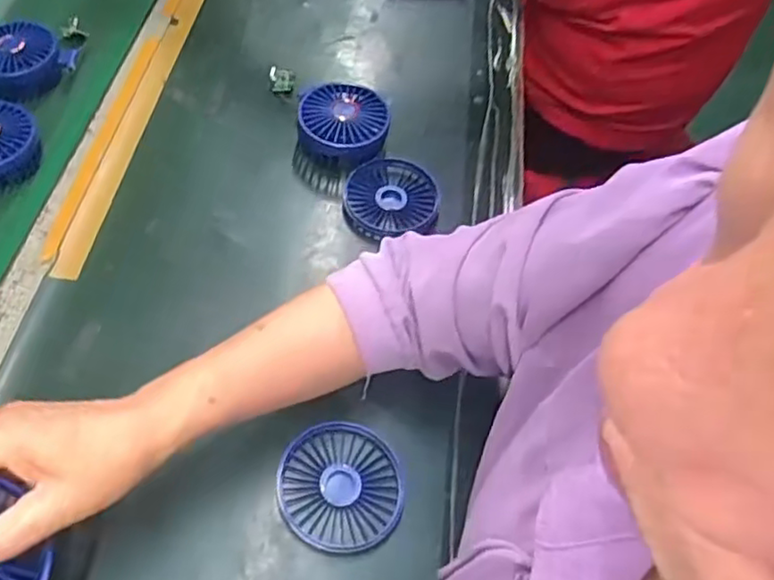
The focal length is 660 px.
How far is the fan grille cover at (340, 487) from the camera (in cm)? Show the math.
Edges: (340, 420), (340, 555)
Physical size ≈ 9.7 cm
Apparent size = 555 − 420 = 135 px
Depth = focal length × physical size / apparent size = 660 × 9.7 / 135 = 47.4 cm
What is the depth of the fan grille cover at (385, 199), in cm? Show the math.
Edges: (342, 199), (440, 199)
Physical size ≈ 9.2 cm
Apparent size = 440 − 342 = 98 px
Depth = focal length × physical size / apparent size = 660 × 9.2 / 98 = 62.0 cm
